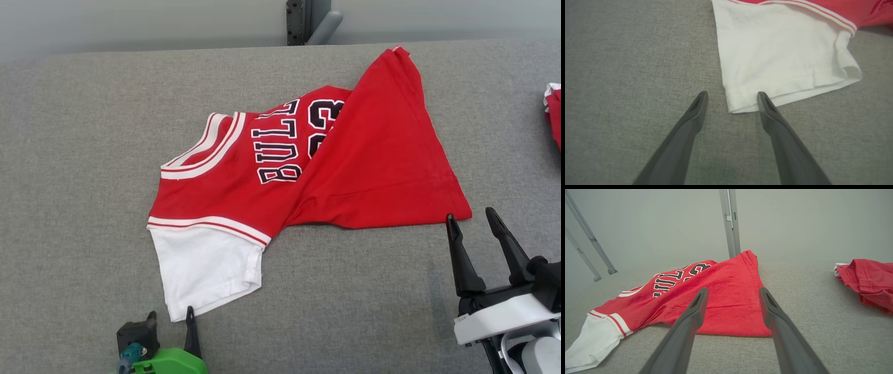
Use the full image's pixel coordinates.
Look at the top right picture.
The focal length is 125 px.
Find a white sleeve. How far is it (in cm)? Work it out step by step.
Pixel: (783, 56)
Opposite edges: (719, 57), (850, 39)
Size in the image = √((850 − 719)² + (57 − 39)²) = 132 px
Actual size ≈ 13.3 cm
Depth = focal length × actual size / size in the image = 125 × 13.3 / 132 = 12.6 cm
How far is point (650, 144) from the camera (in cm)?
9.5
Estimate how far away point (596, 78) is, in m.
0.111
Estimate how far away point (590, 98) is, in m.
0.104
